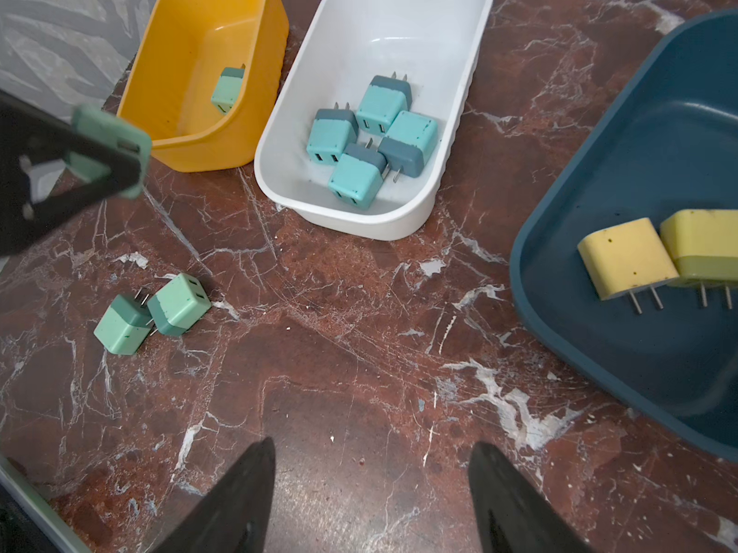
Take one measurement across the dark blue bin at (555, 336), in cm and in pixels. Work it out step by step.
True span ≈ 23.1 cm
Opposite edges: (666, 36), (666, 426)
Apparent span = 426 - 36 = 390 px
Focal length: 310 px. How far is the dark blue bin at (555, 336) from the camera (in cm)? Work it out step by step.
Distance from the camera = focal length * true span / apparent span = 310 * 23.1 / 390 = 18.4 cm
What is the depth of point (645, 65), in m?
0.21
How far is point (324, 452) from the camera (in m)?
0.25
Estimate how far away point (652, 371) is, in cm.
21.1
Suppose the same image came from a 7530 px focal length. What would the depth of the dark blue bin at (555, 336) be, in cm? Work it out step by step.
Distance from the camera = focal length * true span / apparent span = 7530 * 23.1 / 390 = 446.0 cm
